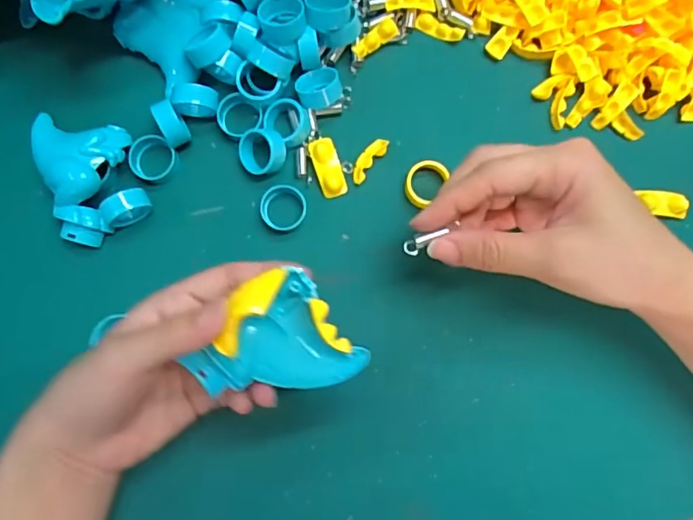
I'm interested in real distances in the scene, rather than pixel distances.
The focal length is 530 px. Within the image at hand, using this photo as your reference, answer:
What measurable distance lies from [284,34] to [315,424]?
8.41 inches

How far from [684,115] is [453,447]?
23.8cm

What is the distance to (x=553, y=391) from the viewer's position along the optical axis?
0.944 feet

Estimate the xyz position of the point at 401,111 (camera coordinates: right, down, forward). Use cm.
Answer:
(3.3, -8.9, 31.6)

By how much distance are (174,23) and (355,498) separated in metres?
0.280

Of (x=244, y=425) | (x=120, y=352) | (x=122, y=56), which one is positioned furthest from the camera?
(x=122, y=56)

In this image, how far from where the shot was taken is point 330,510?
29.1 centimetres

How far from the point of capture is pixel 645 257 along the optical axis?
216mm

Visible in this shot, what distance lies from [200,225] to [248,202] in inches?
1.21

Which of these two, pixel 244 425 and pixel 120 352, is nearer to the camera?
pixel 120 352

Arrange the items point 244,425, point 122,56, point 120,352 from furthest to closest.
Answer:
point 122,56
point 244,425
point 120,352

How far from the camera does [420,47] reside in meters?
0.317

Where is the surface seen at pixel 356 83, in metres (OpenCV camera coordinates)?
(0.006, -0.105, 0.315)

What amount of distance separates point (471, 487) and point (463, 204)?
160mm

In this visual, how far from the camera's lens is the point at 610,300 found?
0.225m

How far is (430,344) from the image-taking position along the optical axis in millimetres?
296

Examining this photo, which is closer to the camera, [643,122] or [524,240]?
[524,240]

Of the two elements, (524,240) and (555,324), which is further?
(555,324)

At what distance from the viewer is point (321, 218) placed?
1.001 ft

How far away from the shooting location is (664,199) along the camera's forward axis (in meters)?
0.301

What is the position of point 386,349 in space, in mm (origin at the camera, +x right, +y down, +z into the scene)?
(23, 50, 298)

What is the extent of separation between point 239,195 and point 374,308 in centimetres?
10.0

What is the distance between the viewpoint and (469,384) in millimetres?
294
